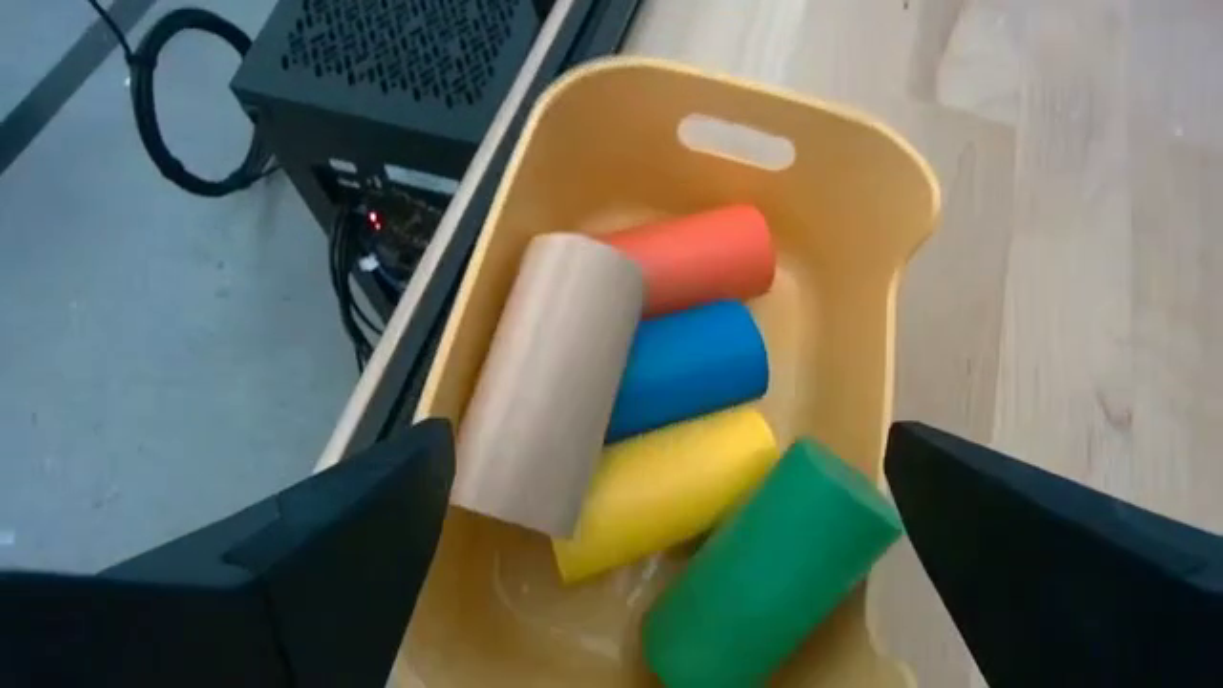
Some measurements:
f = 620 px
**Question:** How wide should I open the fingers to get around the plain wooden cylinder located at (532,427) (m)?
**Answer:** 0.027 metres.

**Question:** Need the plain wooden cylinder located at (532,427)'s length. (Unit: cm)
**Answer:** 6.0 centimetres.

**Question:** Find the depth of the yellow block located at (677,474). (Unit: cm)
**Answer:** 14.2 centimetres.

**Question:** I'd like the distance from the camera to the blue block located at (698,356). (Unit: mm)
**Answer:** 154 millimetres.

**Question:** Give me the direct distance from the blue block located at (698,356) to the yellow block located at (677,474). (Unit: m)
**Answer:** 0.030 metres.

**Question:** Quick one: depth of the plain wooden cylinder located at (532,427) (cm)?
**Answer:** 11.5 centimetres.

